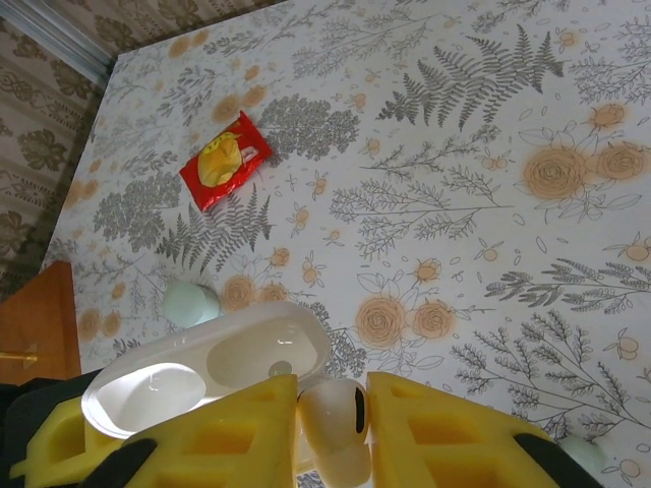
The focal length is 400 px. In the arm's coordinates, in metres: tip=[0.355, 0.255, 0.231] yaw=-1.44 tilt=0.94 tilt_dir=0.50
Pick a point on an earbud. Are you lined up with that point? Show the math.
Earbud: pixel (328, 422)
Going straight down, the gripper lands at: (333, 394)
Offset right in the picture ≈ 0.000 m
Offset up in the picture ≈ -0.006 m
Picture right, in the arm's axes = (cos(yaw), sin(yaw)) = (cos(-1.44), sin(-1.44)) = (0.130, -0.991)
Picture up, in the arm's axes = (-sin(yaw), cos(yaw)) = (0.991, 0.130)
Move = offset right · picture right + offset up · picture up = 0.000 · (0.130, -0.991) + (-0.006) · (0.991, 0.130) = (-0.006, -0.001) m
New position = tip + move = (0.355, 0.255) + (-0.006, -0.001) = (0.349, 0.254) m
Distance to move = √((-0.006)² + (-0.001)²) = 0.006 m
Lined up (within 0.02 m)? 0.006 < 0.02, so yes
